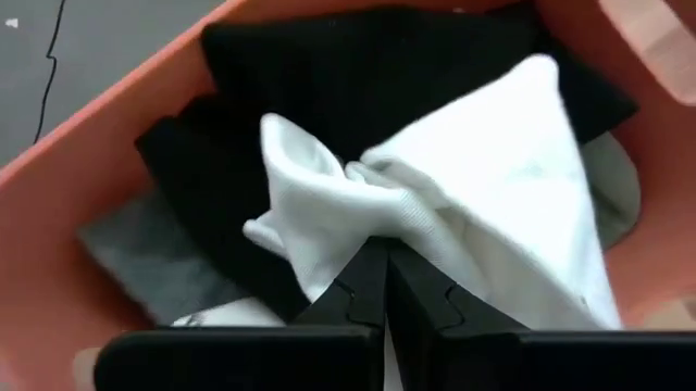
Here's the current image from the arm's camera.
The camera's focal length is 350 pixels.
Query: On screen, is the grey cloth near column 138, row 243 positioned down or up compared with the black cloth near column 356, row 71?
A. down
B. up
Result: A
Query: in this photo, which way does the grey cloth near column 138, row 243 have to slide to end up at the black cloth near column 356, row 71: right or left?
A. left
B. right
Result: B
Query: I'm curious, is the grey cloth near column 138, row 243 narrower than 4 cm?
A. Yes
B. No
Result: A
